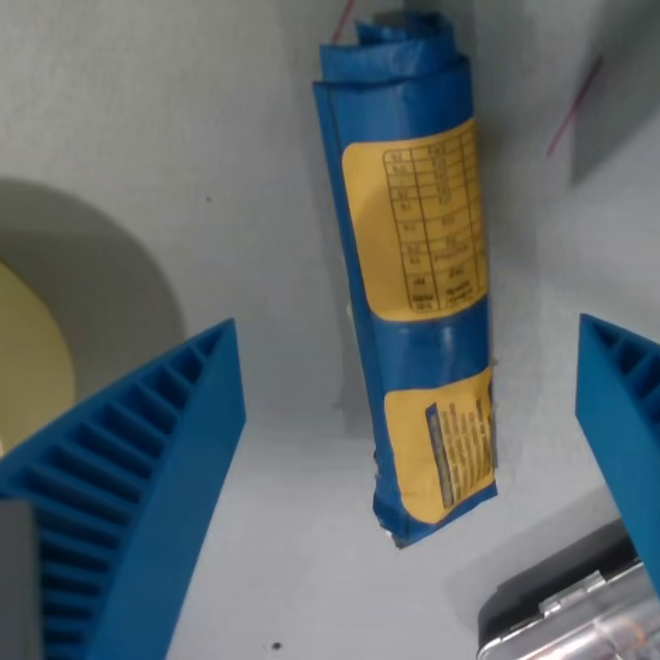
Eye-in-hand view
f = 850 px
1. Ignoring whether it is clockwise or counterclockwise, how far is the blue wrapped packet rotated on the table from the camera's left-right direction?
approx. 82°
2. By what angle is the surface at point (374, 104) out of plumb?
approx. 68°
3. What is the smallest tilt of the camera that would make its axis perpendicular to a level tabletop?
approx. 28°
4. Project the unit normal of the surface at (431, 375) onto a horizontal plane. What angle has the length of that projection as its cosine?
approx. 89°
